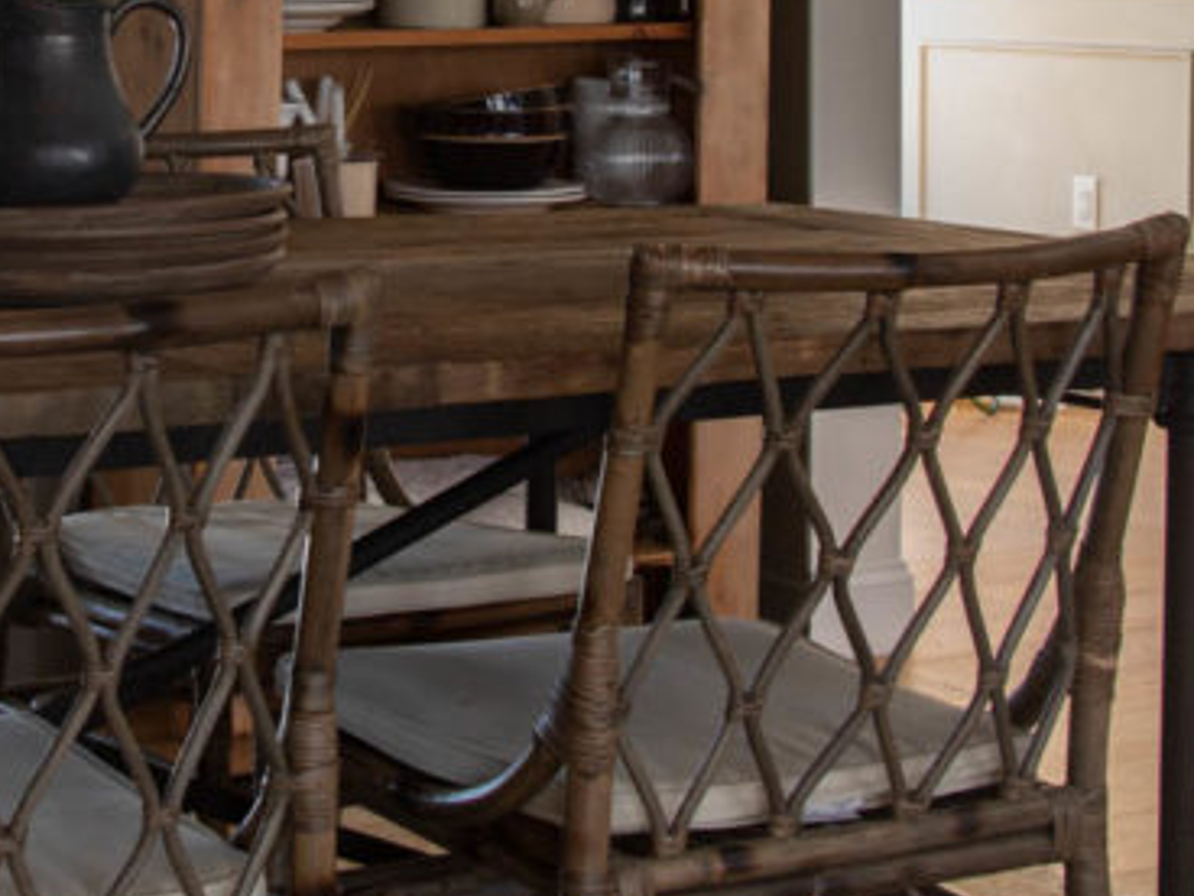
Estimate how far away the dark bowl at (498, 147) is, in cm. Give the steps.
Opposite edges: (407, 152), (570, 137)
Physical size ~ 24.7 cm
Size in pixels = sqrt((570 - 407)**2 + (152 - 137)**2) = 164 px
Focal length ~ 3060 px
Distance from the camera = focal length * physical size / size in pixels = 3060 * 24.7 / 164 = 460.9 cm
